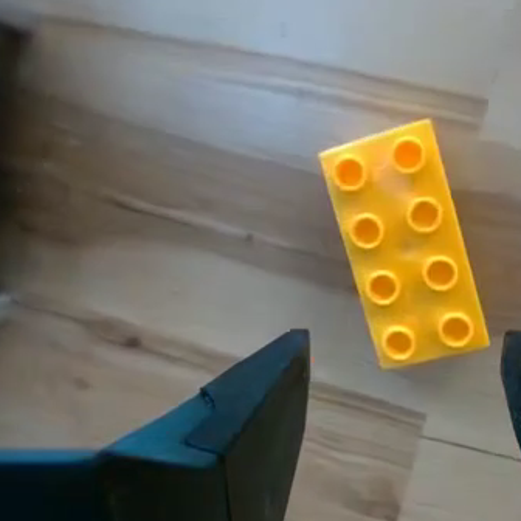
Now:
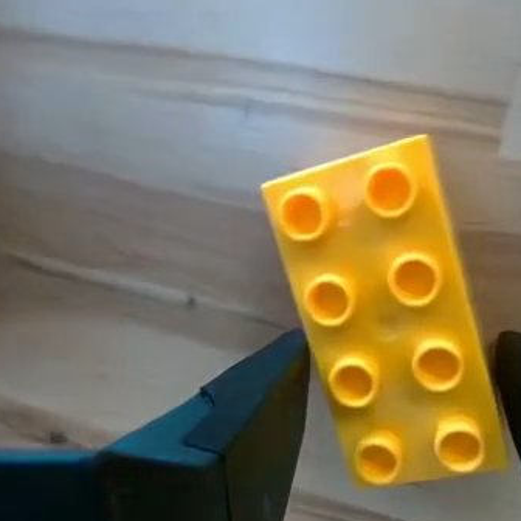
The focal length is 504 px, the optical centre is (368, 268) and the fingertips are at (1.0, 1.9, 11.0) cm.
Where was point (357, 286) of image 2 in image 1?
[385, 221]
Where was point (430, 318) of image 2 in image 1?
[435, 241]
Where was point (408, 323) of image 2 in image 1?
[420, 245]
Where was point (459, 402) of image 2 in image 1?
[455, 299]
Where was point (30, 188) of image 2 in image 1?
[130, 147]
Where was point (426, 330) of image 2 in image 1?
[432, 249]
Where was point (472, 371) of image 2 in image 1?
[463, 278]
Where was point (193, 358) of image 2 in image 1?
[247, 282]
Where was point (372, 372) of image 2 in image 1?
[396, 280]
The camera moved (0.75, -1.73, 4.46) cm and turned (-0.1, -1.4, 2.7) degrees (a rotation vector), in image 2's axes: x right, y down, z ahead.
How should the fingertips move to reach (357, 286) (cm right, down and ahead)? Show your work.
Same point in image 1: (385, 221)
Lens distortion: small
Without the rotation = (385, 221) rotated by (0.1, 1.4, -2.7) degrees = (395, 219)
Parallax in y = 219 - 286 = -67 px
Pixels from centre = 219 - 268 = -49 px
Depth = (focal length * move down - pixels from centre * move ahead) / parallax = (504 * (-1.73) - (-49) * 4.46) / (-67) = (-871.92 - (-218.54)) / (-67) = -653.38 / (-67) = 9.8 cm
Right of the camera = (x - centre x) * depth / focal length = (357 - 368) * 9.8 / 504 = -0.2 cm
Down from the camera = (y - centre y) * depth / focal length = (286 - 268) * 9.8 / 504 = 0.4 cm
Offset = (right, down, depth) - fingertips = (-0.2, 0.4, 9.8) - (1.0, 1.9, 11.0) = (-1.2, -1.5, -1.2) cm
Would the fingertips close on that exact spot? no
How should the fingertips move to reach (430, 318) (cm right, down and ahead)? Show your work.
Same point in image 1: (435, 241)
Lens distortion: small
Without the rotation = (435, 241) rotated by (0.1, 1.4, -2.7) degrees = (446, 237)
Parallax in y = 237 - 318 = -81 px
Pixels from centre = 237 - 268 = -31 px
Depth = (focal length * move down - pixels from centre * move ahead) / parallax = (504 * (-1.73) - (-31) * 4.46) / (-81) = (-871.92 - (-138.26)) / (-81) = -733.66 / (-81) = 9.1 cm
Right of the camera = (x - centre x) * depth / focal length = (430 - 368) * 9.1 / 504 = 1.1 cm
Down from the camera = (y - centre y) * depth / focal length = (318 - 268) * 9.1 / 504 = 0.9 cm
Offset = (right, down, depth) - fingertips = (1.1, 0.9, 9.1) - (1.0, 1.9, 11.0) = (0.1, -1.0, -1.9) cm
Would the fingertips close on that exact spot? maybe
